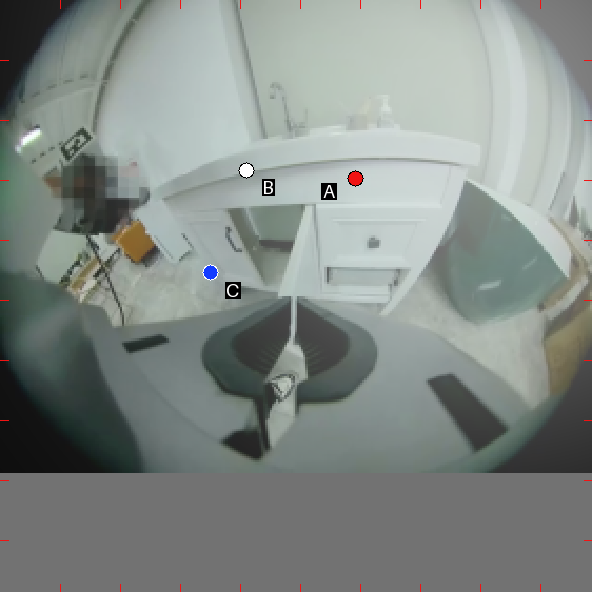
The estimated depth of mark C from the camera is 110.2 centimeters.
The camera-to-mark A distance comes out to 25.8 centimeters.
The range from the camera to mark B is 28.6 centimeters.
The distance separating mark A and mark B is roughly 23.3 centimeters.
